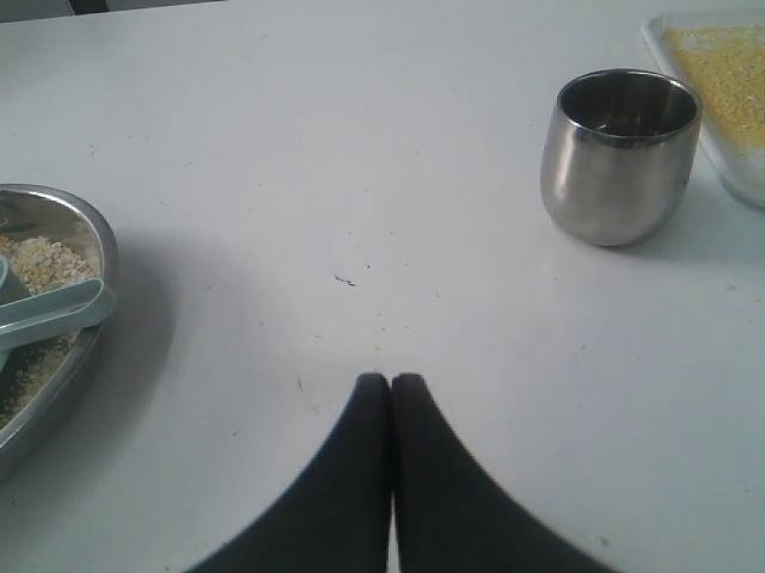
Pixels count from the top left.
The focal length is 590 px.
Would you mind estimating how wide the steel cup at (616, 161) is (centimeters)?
Around 7.1 cm
